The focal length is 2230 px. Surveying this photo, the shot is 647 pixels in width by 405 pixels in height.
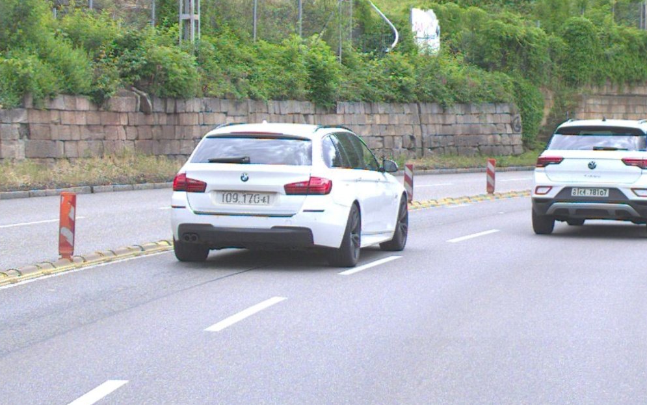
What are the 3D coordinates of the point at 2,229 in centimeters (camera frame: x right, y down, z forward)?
(-408, 34, 2847)

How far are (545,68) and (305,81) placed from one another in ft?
53.2

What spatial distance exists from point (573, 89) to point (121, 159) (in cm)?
2668

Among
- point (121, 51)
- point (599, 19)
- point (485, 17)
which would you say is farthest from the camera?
point (599, 19)

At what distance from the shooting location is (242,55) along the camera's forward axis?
160 feet

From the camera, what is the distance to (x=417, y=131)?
55.7 meters

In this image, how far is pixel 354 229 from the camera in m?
22.0

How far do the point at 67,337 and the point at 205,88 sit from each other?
2979cm

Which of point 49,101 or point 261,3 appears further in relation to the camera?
point 261,3

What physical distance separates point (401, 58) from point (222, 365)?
4311 centimetres

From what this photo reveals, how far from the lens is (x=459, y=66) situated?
58.9m

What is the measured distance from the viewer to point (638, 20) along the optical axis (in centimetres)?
7509

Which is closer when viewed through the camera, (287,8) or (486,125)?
(287,8)

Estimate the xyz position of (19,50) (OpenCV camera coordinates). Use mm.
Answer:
(-5535, -2756, 40672)

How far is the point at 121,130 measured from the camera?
42235 millimetres

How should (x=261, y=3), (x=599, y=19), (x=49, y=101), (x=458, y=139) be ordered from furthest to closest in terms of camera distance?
(x=599, y=19), (x=458, y=139), (x=261, y=3), (x=49, y=101)

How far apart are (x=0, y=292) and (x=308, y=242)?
3.65 metres

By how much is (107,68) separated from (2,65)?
3.82 meters

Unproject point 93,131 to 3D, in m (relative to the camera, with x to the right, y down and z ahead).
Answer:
(-4.26, -1.31, 41.22)

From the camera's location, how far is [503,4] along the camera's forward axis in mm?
67282

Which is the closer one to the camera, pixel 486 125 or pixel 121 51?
pixel 121 51

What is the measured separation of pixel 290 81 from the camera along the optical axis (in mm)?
49515

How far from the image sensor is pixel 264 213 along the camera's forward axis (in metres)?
21.6
